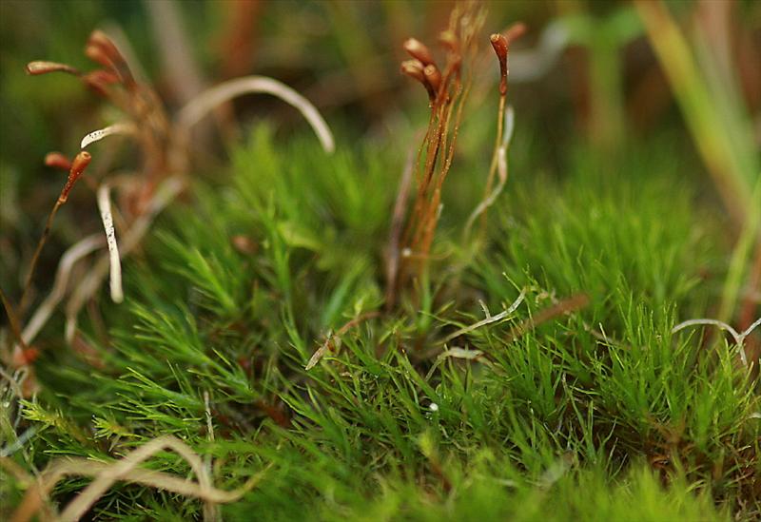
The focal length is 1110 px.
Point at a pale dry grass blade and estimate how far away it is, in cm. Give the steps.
Location: (126, 248)
Edge pixels: (66, 338), (178, 178)
Apparent span = √((178 − 66)² + (338 − 178)²) = 195 px
Physical span ≈ 1.2 cm
Distance from the camera = focal length × physical span / apparent span = 1110 × 1.2 / 195 = 6.8 cm
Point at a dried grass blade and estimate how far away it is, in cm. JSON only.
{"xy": [256, 87], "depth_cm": 6.8}
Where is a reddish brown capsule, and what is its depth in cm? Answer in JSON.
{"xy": [502, 59], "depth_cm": 5.7}
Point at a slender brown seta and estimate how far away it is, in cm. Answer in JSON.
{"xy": [61, 200], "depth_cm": 5.8}
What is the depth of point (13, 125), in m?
0.07
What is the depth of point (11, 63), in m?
0.08
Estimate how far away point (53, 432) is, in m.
0.06
